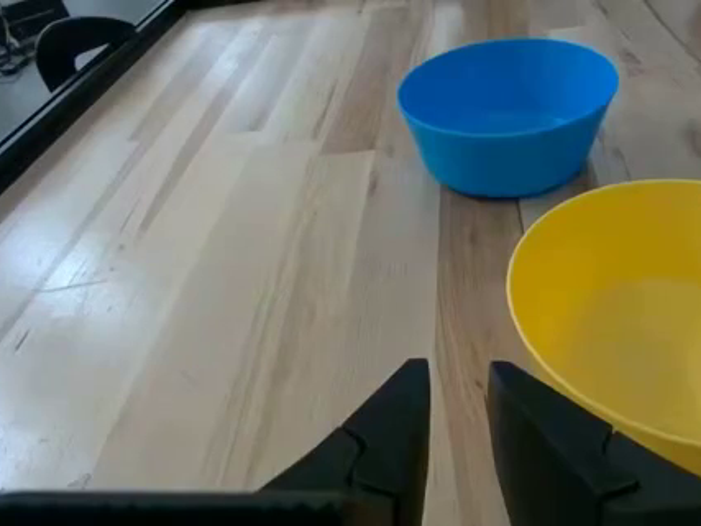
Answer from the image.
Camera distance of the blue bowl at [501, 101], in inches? 13.7 in.
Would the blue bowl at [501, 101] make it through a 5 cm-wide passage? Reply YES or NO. NO.
